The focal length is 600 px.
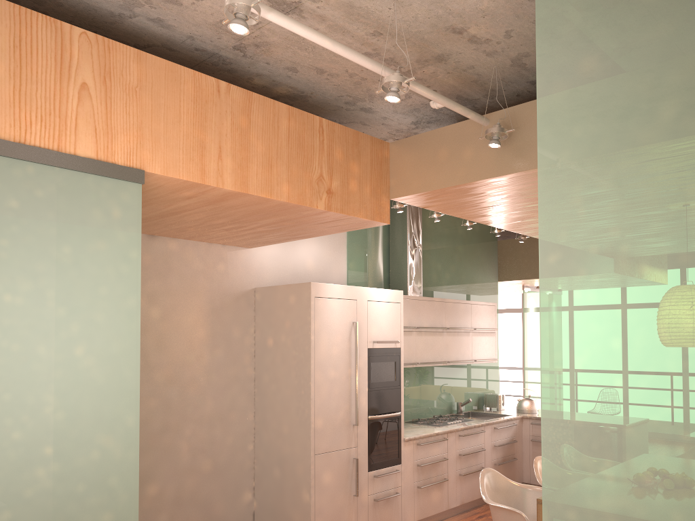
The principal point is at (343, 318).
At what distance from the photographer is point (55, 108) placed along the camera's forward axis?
256 cm

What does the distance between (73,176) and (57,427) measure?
42.5 inches

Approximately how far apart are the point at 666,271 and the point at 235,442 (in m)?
3.88

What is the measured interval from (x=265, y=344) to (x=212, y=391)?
1.96 feet

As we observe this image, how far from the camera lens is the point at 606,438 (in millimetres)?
2096

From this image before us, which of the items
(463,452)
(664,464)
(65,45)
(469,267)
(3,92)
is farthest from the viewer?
(469,267)

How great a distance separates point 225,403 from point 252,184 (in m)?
2.30

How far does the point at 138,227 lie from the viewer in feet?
9.23

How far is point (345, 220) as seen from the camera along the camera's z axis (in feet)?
13.3

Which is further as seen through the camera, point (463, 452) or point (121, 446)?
point (463, 452)

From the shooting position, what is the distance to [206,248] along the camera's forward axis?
4.93 metres

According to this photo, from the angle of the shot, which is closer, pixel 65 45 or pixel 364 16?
pixel 65 45

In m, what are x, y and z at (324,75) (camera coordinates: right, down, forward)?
(-0.11, -1.46, 3.59)

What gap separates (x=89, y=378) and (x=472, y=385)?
5872mm

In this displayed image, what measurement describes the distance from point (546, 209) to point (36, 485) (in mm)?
2315

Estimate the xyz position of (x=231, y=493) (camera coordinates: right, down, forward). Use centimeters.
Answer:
(-94, 147, 504)

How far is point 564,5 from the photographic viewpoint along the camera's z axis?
2.24 m

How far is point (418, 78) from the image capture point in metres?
3.62

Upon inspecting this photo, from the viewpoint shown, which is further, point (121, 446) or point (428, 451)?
point (428, 451)

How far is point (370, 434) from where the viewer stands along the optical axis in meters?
5.26

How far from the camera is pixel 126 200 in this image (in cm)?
278

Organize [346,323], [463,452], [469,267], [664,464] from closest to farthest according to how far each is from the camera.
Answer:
[664,464]
[346,323]
[463,452]
[469,267]

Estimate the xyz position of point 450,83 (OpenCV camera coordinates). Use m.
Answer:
(0.66, -1.45, 3.69)
